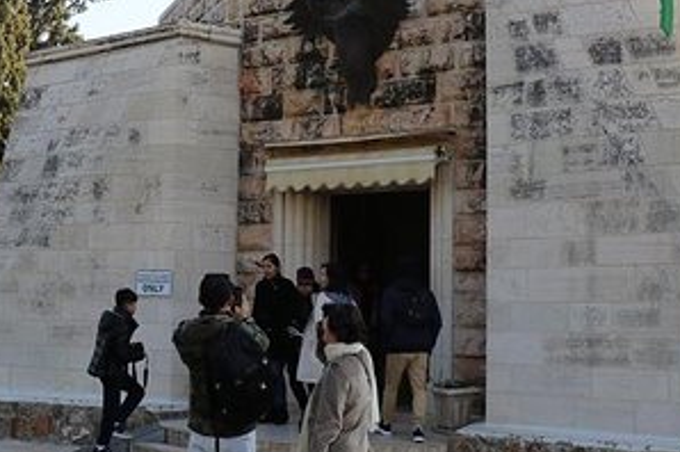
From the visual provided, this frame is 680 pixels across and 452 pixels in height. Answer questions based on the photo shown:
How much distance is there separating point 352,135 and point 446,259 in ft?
4.56

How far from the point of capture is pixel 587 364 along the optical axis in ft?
28.9

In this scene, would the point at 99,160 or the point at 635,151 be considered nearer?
the point at 635,151

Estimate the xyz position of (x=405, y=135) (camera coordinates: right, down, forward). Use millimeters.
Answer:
(544, -771, 10167)

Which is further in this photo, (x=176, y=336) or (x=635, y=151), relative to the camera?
(x=635, y=151)

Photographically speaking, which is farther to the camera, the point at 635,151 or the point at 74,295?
the point at 74,295

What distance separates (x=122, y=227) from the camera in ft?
36.4

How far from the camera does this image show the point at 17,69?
18.7 metres

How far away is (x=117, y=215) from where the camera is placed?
11128mm

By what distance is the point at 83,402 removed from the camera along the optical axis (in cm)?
1082

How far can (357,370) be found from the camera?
529cm

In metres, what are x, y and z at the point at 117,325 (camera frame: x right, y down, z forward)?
(-1.77, 0.80, 9.35)

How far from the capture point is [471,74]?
10.1 meters

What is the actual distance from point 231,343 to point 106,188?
613cm

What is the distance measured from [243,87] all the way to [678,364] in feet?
16.0

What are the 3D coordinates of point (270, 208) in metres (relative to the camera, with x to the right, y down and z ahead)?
(-0.66, -0.16, 11.14)

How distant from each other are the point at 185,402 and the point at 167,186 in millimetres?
1995

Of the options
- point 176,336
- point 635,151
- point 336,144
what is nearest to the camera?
point 176,336

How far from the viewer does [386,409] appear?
9316mm

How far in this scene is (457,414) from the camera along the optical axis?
31.3ft

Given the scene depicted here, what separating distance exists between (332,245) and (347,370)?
20.1 ft

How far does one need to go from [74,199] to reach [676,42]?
577cm

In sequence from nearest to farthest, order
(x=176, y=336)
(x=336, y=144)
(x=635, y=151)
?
(x=176, y=336)
(x=635, y=151)
(x=336, y=144)
